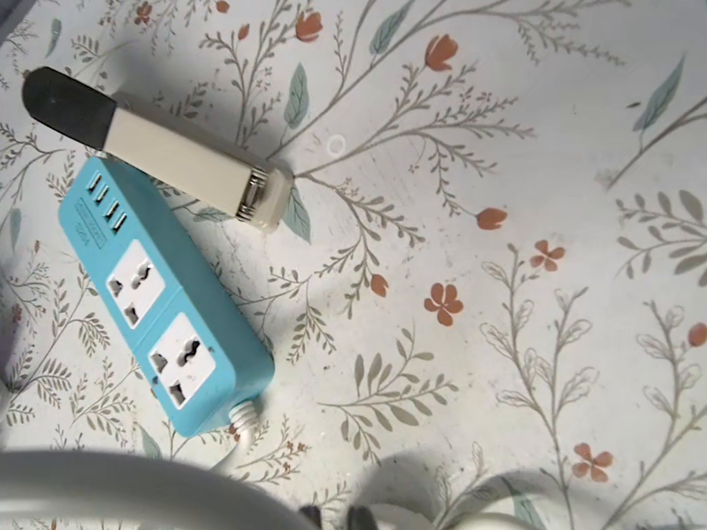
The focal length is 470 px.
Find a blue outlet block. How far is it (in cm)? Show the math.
Pixel: (206, 362)
Endpoints: (114, 322), (205, 260)
Size in the image = √((205 − 114)² + (322 − 260)²) = 110 px
Actual size ≈ 5.8 cm
Depth = focal length × actual size ÷ size in the image = 470 × 5.8 ÷ 110 = 24.8 cm
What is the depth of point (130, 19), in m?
0.302
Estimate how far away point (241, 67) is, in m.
0.261
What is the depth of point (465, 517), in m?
0.199
